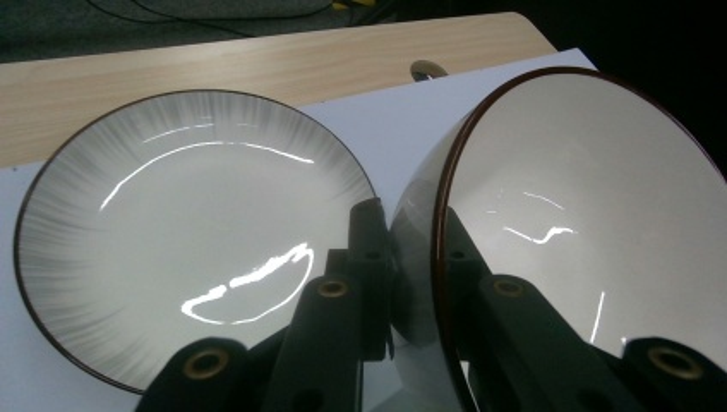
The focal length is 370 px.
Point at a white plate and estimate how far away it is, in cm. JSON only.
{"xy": [182, 222], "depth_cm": 21.8}
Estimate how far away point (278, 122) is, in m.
0.25
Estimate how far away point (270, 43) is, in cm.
34.9
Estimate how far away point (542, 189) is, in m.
0.13
